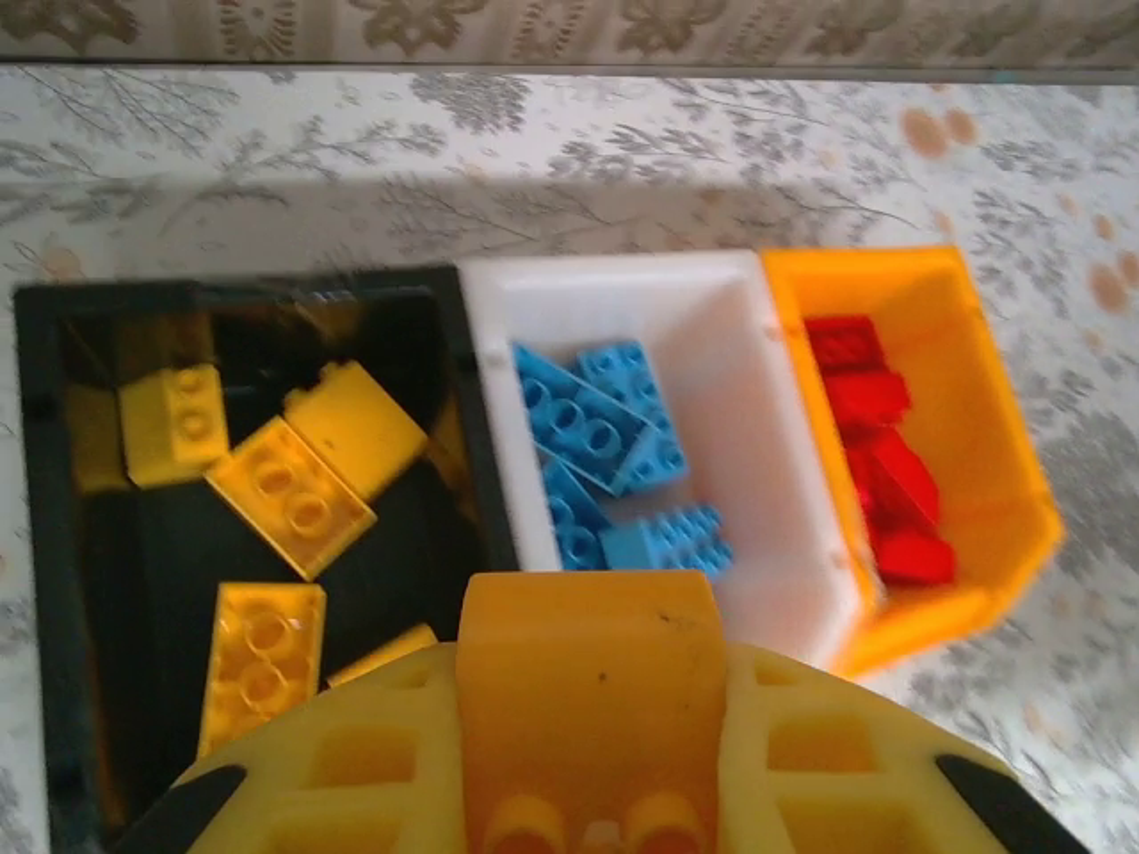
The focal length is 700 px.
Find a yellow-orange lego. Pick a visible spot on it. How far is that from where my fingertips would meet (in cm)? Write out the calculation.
Where the fingertips would meet: at (588, 681), depth ≈ 9.4 cm
Yellow-orange lego: at (591, 650), depth ≈ 7.3 cm
Ahead = object depth - fingertip depth = 7.3 - 9.4 = -2.1 cm
Right of the fingertips ≈ 0.0 cm
Down from the fingertips ≈ -1.1 cm
Straight-line distance = √(ahead² + right² + down²) = √((-2.1)² + 0.0² + (-1.1)²) = 2.4 cm
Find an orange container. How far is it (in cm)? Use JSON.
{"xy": [979, 447], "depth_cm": 32.3}
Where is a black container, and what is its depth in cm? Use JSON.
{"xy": [40, 536], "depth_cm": 16.7}
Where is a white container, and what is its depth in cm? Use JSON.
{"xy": [757, 447], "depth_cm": 28.0}
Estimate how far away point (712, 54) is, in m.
0.411
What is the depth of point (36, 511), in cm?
16.8
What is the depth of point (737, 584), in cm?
30.1
